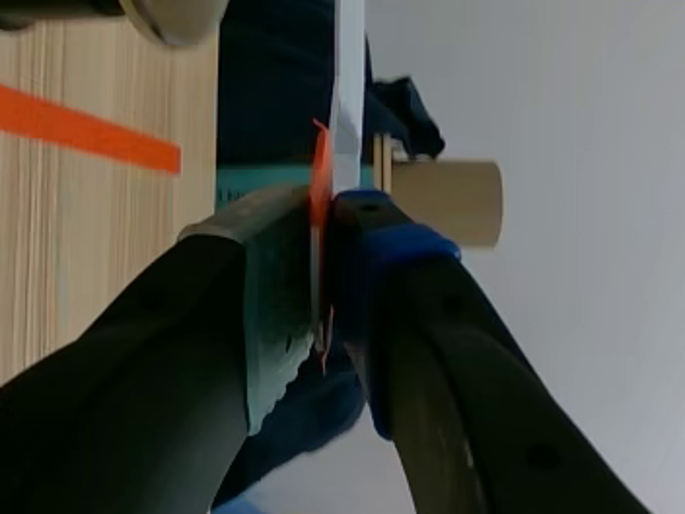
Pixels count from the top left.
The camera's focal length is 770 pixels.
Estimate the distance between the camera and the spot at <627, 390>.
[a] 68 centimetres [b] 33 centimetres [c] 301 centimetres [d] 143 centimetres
d
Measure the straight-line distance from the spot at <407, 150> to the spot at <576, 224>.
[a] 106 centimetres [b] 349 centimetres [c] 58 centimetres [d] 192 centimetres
c
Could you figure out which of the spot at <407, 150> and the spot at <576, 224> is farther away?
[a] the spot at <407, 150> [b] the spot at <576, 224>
b
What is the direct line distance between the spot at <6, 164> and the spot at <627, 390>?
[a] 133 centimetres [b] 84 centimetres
a
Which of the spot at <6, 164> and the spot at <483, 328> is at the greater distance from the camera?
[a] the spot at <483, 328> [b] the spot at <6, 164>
b
